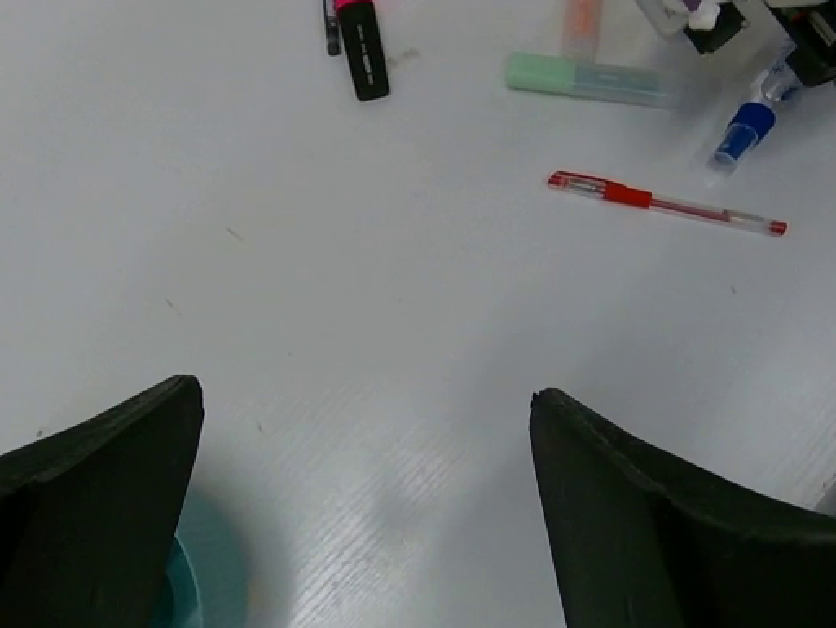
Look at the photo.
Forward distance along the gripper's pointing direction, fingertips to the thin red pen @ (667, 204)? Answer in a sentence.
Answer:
Projected onto the approach axis, the distance from the fingertips to the thin red pen @ (667, 204) comes to 24.0 centimetres.
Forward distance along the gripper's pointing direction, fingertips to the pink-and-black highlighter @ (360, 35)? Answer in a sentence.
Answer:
Projected onto the approach axis, the distance from the fingertips to the pink-and-black highlighter @ (360, 35) comes to 36.5 centimetres.
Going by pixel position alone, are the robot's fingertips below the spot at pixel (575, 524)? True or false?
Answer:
False.
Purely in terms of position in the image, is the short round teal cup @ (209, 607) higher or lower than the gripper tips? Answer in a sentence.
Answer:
In the image, the short round teal cup @ (209, 607) appears lower than the gripper tips.
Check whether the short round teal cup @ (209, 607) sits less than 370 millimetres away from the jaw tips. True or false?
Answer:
True
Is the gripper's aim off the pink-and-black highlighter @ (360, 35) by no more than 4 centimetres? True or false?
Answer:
False
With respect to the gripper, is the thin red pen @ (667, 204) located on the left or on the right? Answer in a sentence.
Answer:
To grasp the thin red pen @ (667, 204), the jaws have to slide right.
